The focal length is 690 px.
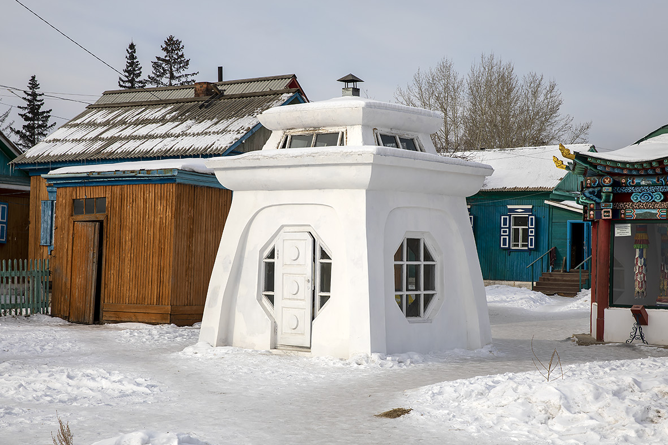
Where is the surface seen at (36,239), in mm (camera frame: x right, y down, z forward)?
(-8842, 516, 20646)

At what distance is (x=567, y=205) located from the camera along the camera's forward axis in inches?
984

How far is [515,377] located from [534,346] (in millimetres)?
4756

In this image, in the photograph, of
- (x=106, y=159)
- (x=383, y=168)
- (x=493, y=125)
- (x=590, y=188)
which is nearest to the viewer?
(x=383, y=168)

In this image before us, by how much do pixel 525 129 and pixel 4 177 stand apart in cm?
2503

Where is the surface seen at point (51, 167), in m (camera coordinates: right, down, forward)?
(-8.33, -1.63, 20.48)

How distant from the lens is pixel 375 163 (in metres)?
10.2

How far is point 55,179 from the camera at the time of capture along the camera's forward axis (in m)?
16.1

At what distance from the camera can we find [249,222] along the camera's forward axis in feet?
37.6

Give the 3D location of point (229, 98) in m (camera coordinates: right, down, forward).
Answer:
(-3.18, -3.78, 21.12)

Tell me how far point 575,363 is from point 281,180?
17.3ft

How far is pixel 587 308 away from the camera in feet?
65.4

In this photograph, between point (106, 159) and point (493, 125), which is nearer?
point (106, 159)

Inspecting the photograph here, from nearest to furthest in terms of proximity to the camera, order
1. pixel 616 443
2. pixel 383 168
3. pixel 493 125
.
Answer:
pixel 616 443 → pixel 383 168 → pixel 493 125

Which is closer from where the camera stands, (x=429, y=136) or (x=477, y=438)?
(x=477, y=438)

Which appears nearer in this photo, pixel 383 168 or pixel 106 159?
pixel 383 168

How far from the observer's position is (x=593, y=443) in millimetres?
5932

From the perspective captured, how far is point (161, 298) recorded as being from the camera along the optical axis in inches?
567

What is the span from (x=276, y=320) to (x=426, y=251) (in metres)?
2.74

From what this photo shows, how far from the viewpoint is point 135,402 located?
24.6 feet

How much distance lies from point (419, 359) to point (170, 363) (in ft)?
12.2

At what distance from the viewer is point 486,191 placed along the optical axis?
26.6 metres

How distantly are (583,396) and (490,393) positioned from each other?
0.96 meters
